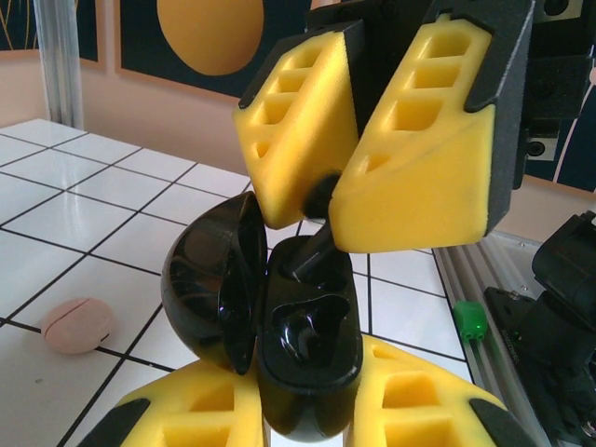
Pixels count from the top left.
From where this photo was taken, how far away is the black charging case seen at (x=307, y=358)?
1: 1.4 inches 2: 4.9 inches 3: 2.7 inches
3

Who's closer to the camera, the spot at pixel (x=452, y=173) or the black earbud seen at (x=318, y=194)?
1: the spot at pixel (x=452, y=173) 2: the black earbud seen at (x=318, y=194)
1

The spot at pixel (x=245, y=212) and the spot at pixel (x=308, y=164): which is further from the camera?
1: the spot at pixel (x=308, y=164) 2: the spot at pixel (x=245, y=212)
1

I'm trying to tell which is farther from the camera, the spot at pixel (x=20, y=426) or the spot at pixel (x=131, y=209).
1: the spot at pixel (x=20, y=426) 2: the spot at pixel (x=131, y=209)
2

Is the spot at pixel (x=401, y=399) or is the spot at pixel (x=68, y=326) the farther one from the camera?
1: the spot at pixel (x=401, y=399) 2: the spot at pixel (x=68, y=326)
2

